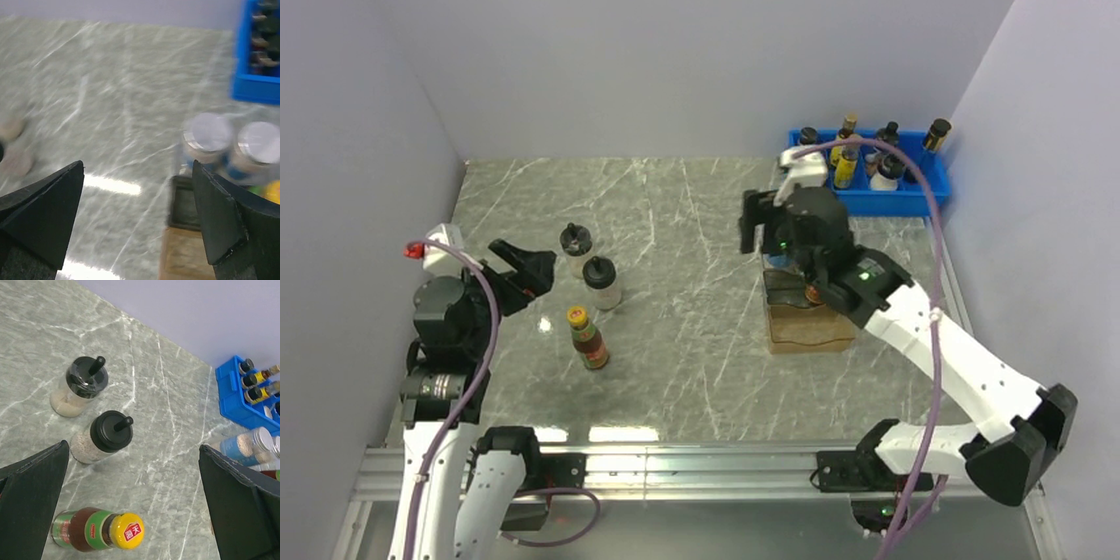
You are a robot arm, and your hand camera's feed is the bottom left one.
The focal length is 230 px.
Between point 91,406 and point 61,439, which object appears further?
point 91,406

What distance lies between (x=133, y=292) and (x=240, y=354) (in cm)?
40.3

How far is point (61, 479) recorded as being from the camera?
13.7 cm

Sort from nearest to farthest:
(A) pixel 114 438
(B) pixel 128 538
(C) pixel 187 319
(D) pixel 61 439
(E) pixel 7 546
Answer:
1. (E) pixel 7 546
2. (B) pixel 128 538
3. (A) pixel 114 438
4. (D) pixel 61 439
5. (C) pixel 187 319

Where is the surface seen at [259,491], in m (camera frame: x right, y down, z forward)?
(0.040, 0.024, 0.074)

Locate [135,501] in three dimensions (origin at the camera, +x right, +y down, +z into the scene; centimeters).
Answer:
(-0.9, 15.9, 44.2)

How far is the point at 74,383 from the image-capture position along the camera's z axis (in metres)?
0.34

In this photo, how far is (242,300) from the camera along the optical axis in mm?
586

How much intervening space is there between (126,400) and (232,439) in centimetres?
28.1

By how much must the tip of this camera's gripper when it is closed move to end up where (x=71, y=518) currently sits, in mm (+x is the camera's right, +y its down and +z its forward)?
(-81, 106, 137)

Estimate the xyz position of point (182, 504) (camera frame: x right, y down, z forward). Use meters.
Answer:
(0.094, 0.189, 0.507)

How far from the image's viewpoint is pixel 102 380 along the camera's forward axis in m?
0.36

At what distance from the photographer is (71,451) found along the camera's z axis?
1.304 ft

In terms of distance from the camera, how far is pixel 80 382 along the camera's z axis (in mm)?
334

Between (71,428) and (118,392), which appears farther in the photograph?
(118,392)

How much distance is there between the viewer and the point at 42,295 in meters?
0.48

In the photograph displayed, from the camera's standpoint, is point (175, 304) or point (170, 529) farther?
point (175, 304)

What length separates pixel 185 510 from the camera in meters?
0.51

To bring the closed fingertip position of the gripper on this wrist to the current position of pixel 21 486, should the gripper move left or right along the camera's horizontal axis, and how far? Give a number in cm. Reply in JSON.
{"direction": "left", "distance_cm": 4.4}

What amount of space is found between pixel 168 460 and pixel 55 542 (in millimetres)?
286

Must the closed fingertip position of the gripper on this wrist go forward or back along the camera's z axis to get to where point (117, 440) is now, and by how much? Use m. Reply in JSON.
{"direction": "forward", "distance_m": 0.186}

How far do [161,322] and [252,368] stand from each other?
33.0 cm

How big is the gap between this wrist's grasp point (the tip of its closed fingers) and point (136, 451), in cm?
34.0

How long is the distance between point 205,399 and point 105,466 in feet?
1.35

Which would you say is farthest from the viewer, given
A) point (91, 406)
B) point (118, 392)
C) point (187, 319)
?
point (187, 319)

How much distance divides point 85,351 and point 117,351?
0.285ft

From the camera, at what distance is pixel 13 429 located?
1.185 feet
